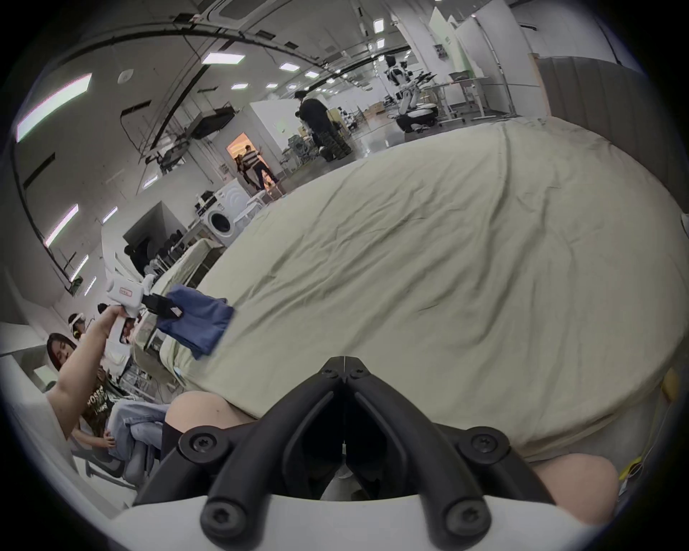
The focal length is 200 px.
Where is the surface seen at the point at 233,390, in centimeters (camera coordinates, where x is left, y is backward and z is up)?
(19.9, -29.2, -20.3)

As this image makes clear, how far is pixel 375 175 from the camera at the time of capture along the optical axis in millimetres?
686

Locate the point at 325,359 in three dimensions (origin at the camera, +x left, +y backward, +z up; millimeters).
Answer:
(26, -261, -113)

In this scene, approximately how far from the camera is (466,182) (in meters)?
0.39

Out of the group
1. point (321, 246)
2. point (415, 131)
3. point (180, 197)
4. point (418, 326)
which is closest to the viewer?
point (418, 326)

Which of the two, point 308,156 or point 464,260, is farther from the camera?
point 308,156

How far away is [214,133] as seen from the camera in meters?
5.63

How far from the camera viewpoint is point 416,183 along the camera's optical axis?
1.627ft

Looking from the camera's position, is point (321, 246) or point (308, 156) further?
point (308, 156)

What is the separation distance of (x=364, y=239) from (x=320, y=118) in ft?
13.56

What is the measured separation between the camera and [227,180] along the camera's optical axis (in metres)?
6.70

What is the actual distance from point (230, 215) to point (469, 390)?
3029mm

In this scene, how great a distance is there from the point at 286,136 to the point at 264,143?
88.7 cm

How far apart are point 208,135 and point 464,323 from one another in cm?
956.5

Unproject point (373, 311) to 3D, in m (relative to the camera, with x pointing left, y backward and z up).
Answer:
(-0.041, -0.281, -0.050)

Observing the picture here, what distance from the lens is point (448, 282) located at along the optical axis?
253mm

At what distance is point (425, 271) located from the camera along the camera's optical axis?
28.5cm

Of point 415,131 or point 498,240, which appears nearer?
point 498,240

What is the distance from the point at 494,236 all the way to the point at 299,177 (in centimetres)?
542.6

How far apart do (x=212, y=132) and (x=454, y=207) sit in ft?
28.07

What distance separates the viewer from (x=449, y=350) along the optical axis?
194 mm

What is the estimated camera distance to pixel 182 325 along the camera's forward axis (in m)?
0.43

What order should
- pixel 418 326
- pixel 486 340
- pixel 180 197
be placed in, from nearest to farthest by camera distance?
pixel 486 340 → pixel 418 326 → pixel 180 197
